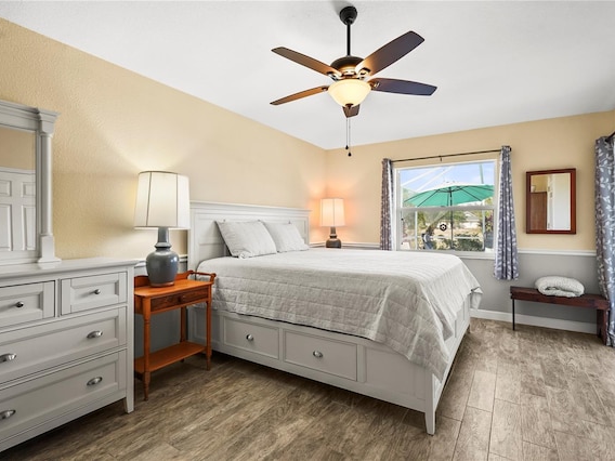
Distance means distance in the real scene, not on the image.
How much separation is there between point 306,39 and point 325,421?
99.9 inches

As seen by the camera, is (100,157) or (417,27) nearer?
(417,27)

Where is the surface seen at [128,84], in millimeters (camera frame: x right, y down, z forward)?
(-1499, -1223, 2745)

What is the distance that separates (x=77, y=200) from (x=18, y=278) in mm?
947

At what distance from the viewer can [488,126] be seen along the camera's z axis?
4.00 meters

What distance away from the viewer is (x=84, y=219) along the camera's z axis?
2.48 meters

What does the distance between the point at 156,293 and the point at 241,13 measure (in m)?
1.94

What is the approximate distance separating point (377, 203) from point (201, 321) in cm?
311

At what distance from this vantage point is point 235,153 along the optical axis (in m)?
3.74

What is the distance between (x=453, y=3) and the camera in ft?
6.03

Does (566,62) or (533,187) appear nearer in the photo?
(566,62)

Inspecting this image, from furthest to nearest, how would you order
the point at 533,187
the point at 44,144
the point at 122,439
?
the point at 533,187, the point at 44,144, the point at 122,439

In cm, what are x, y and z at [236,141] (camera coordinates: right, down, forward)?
(-82, -104, 375)

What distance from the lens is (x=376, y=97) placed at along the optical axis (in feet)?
10.7

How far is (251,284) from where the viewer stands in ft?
8.73

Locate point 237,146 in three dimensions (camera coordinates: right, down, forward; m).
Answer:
(-0.81, -0.98, 3.77)

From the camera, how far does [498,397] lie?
2.16m

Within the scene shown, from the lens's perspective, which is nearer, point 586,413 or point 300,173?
point 586,413

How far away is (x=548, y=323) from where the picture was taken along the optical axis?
365 centimetres

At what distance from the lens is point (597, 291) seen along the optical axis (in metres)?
3.47

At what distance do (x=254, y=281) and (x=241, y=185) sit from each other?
155cm

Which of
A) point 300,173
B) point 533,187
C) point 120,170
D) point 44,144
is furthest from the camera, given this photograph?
point 300,173

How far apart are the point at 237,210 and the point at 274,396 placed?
2.04 metres
